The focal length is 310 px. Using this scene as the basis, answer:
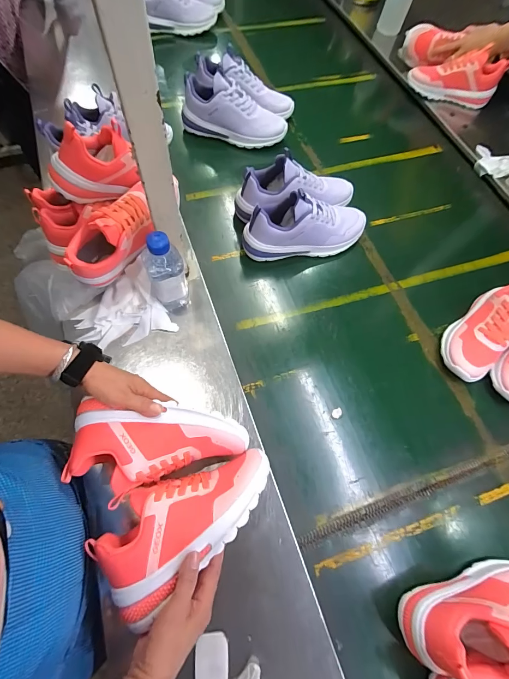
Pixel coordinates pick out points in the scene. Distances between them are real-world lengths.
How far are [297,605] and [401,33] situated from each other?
147.0 cm

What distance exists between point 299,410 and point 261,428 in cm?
7.4

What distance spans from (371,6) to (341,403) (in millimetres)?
1340

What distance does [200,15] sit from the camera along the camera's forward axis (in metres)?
0.887

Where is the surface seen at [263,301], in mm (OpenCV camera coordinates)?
(15, -78, 620)

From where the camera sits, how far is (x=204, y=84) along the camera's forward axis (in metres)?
0.709

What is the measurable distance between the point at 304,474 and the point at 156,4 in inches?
50.22

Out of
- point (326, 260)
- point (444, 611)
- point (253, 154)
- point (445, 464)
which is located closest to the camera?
point (444, 611)

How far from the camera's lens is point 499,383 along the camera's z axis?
57.9cm

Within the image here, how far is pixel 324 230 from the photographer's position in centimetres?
62.4

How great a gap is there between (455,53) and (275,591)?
4.246ft

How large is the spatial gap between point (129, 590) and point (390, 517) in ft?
1.248

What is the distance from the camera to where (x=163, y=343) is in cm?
54.0

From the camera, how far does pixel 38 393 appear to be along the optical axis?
112.9cm

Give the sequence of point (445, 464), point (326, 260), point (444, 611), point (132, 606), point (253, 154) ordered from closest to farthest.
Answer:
point (132, 606), point (444, 611), point (445, 464), point (326, 260), point (253, 154)

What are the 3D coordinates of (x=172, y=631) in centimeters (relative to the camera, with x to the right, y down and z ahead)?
(-8.3, 28.4, 31.3)

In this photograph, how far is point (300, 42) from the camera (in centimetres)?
110.4

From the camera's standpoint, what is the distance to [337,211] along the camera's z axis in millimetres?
640

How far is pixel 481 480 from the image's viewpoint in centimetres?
54.5

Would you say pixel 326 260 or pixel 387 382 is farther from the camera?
pixel 326 260

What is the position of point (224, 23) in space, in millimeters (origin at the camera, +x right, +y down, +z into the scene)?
(-98, -996, 931)

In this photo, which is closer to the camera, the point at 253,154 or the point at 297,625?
the point at 297,625
